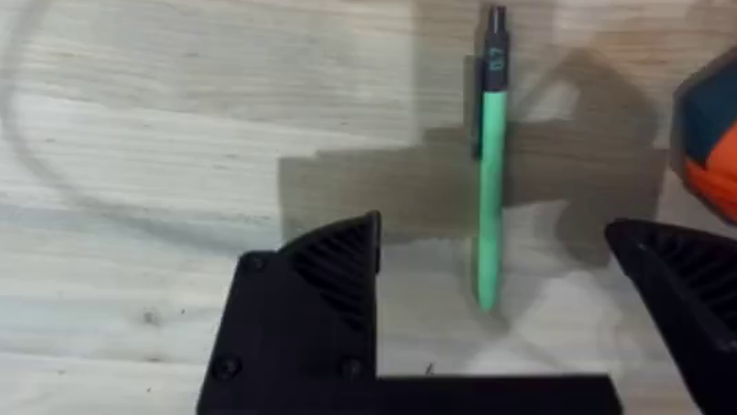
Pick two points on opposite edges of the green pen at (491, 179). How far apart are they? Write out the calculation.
True size ≈ 14.5 cm
Edges: (491, 6), (491, 309)
Apparent size = 309 - 6 = 303 px
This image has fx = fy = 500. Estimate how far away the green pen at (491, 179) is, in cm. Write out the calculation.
Distance = focal length · true size / apparent size = 500 · 14.5 / 303 = 23.9 cm
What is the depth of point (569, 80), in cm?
22.6
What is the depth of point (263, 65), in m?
0.215
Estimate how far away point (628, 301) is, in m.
0.270
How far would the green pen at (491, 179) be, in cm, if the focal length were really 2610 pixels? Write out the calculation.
Distance = focal length · true size / apparent size = 2610 · 14.5 / 303 = 124.9 cm
